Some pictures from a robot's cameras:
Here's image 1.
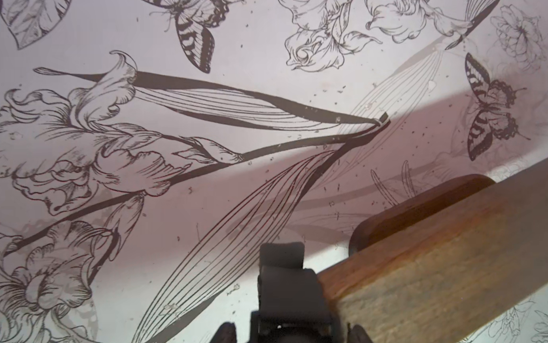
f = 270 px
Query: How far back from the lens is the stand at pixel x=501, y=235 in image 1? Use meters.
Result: Around 0.110 meters.
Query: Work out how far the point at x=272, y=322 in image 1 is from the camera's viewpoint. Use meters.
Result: Around 0.073 meters.
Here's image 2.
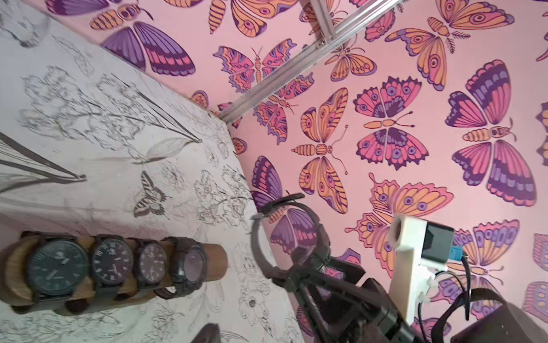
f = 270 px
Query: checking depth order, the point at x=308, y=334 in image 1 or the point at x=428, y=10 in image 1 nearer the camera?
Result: The point at x=308, y=334 in image 1.
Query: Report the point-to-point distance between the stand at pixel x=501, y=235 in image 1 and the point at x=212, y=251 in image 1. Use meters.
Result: Around 0.159 meters.
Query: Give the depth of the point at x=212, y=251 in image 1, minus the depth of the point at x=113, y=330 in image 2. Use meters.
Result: -0.133 meters.
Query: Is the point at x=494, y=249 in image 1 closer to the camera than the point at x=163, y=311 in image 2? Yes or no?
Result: Yes.
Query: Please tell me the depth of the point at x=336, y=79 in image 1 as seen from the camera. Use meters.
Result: Around 0.214 meters.
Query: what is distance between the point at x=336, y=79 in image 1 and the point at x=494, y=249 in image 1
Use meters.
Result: Around 0.153 meters.
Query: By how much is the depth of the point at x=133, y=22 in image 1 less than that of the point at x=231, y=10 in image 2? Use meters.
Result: 0.428 meters.
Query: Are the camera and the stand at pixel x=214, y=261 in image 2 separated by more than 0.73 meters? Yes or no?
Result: No.
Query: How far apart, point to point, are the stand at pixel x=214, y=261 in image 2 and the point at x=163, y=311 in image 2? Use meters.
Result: Around 0.094 meters.
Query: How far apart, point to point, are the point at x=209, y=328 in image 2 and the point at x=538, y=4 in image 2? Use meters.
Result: Around 0.927 meters.
